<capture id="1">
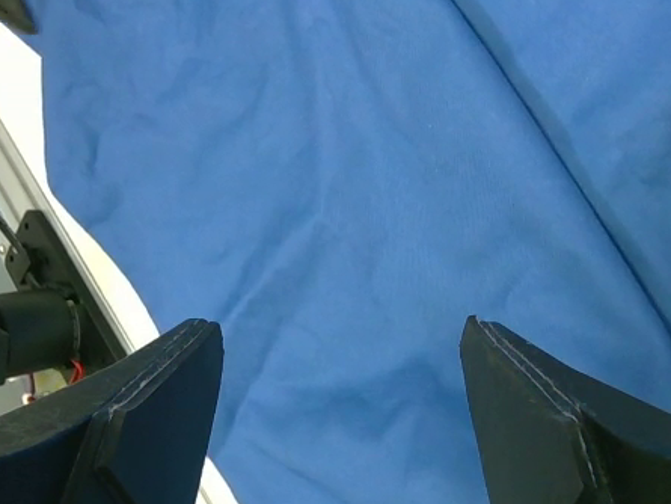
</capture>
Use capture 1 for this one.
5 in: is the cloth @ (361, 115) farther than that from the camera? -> yes
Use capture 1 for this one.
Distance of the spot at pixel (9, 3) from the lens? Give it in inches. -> Its depth is about 16.0 in.
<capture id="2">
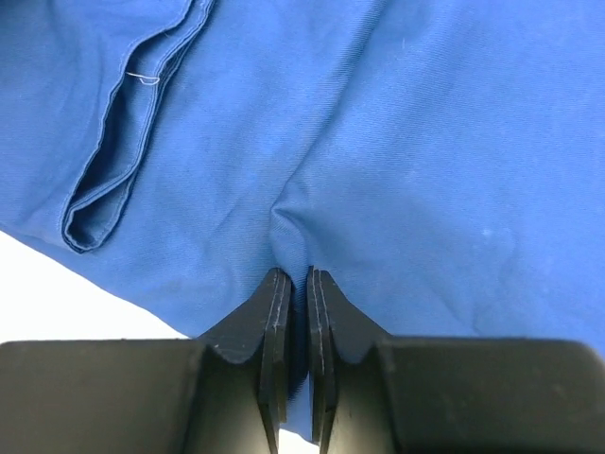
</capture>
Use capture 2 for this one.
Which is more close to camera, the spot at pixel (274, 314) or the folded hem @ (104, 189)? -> The spot at pixel (274, 314) is in front.
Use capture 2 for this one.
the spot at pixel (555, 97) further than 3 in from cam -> yes
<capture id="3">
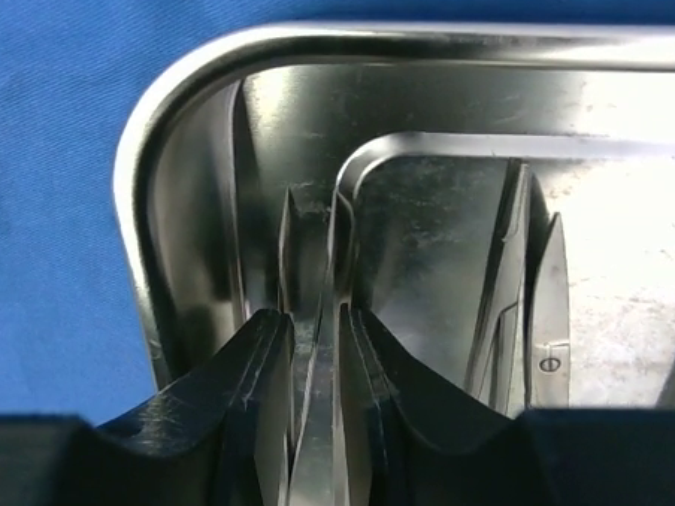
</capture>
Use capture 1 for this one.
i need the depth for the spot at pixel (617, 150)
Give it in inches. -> Depth: 9.1 in.
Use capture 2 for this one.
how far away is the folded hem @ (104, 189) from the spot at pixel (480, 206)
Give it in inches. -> About 7.4 in apart.
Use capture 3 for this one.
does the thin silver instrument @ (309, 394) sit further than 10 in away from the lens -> no
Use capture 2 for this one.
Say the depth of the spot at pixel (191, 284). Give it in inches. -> About 7.8 in from the camera.
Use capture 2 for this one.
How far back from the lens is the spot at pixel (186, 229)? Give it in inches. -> Maybe 7.7 in.
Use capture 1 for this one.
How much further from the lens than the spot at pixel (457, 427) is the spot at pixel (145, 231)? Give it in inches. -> The spot at pixel (145, 231) sits 5.0 in further back.
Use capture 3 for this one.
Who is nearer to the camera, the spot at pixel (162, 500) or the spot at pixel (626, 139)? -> Closer: the spot at pixel (162, 500)
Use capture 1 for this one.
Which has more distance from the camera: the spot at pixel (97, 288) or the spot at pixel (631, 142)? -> The spot at pixel (97, 288) sits farther back.
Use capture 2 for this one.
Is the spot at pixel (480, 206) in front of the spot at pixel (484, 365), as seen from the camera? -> no
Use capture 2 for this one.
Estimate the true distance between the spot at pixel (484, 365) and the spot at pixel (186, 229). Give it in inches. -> I'd say 7.2 in.
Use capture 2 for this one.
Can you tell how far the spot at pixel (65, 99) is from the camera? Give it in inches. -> The spot at pixel (65, 99) sits about 7.8 in away.
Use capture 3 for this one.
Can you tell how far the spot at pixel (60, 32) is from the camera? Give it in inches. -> It's roughly 4.5 in from the lens.
